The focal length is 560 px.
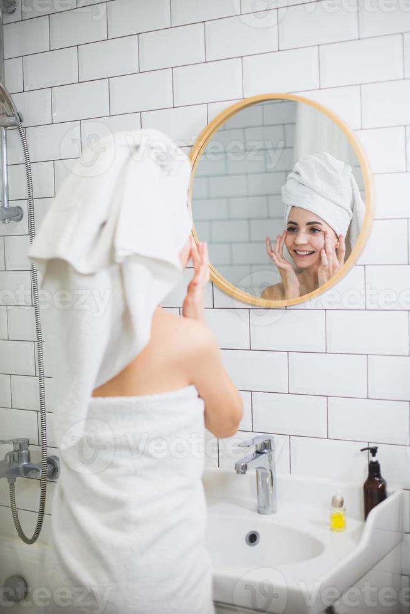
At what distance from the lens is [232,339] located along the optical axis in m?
1.48

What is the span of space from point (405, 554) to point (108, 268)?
1003mm

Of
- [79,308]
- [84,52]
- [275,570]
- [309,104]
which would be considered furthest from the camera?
[84,52]

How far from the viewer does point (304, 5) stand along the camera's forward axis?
1355mm

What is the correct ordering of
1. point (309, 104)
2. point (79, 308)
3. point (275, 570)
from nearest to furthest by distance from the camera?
point (79, 308) < point (275, 570) < point (309, 104)

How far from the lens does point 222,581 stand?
109 centimetres

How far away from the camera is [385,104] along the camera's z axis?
4.24ft

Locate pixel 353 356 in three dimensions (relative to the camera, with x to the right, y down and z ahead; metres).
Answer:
(0.36, 0.12, 1.36)

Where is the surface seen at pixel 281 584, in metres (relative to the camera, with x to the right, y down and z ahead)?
(0.14, 0.52, 1.05)

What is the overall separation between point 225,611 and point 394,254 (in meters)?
0.86

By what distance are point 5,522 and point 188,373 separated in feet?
3.72

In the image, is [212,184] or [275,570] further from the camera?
[212,184]

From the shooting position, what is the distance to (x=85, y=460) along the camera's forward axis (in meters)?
0.98

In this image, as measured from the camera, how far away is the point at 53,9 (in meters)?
1.64

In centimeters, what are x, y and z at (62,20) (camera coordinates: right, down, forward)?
(-41, -83, 163)

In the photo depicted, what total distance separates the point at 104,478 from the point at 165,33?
3.82 ft

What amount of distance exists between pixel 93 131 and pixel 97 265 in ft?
2.80

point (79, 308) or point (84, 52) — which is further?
point (84, 52)

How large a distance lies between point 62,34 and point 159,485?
1.33m

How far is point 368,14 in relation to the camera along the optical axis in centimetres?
130

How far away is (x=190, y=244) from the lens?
1.13 meters

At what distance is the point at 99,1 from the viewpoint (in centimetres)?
158

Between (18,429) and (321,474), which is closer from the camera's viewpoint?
(321,474)
